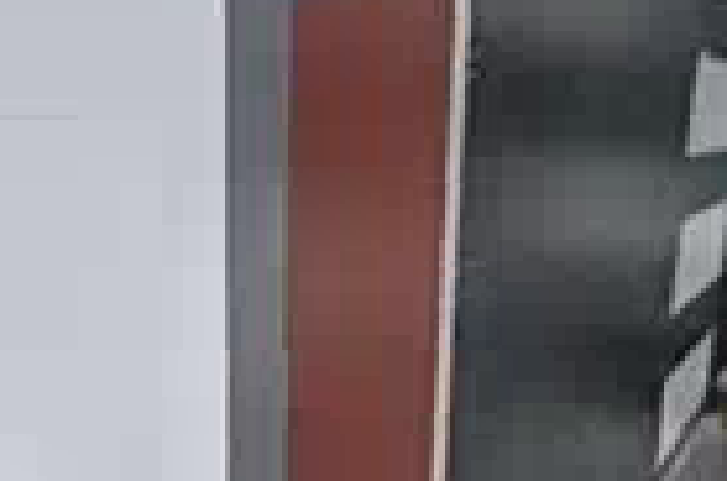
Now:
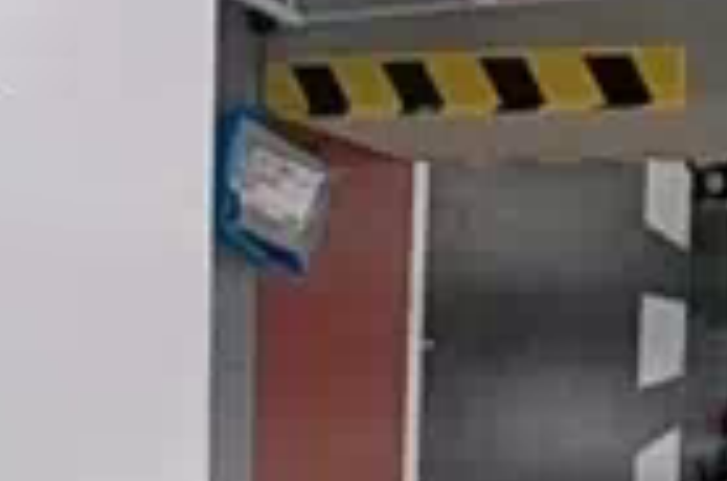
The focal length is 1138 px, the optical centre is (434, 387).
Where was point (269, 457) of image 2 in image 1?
[306, 179]
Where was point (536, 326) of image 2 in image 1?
[584, 75]
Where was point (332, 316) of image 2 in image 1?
[371, 36]
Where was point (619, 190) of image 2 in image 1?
out of view
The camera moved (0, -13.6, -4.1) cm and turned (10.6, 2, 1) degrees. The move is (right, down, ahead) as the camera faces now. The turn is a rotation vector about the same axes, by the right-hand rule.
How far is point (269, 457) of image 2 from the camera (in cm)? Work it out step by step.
In image 1: (306, 179)
Lens distortion: small
Without the rotation = (306, 179) rotated by (-10.6, -2, -1) degrees = (266, 394)
Parallax in y = 394 − 457 = -63 px
Pixels from centre = 394 − 387 = 7 px
Depth = (focal length × move down − pixels from centre × move ahead) ÷ parallax = (1138 × (-13.6) − 7 × (-4.1)) ÷ (-63) = (-15476.8 − (-28.7)) ÷ (-63) = -15448.1 ÷ (-63) = 245.2 cm
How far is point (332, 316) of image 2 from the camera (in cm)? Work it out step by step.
In image 1: (371, 36)
Lens distortion: small
Without the rotation = (371, 36) rotated by (-10.6, -2, -1) degrees = (330, 257)
Parallax in y = 257 − 316 = -59 px
Pixels from centre = 257 − 387 = -130 px
Depth = (focal length × move down − pixels from centre × move ahead) ÷ parallax = (1138 × (-13.6) − (-130) × (-4.1)) ÷ (-59) = (-15476.8 − 533) ÷ (-59) = -16009.8 ÷ (-59) = 271.4 cm
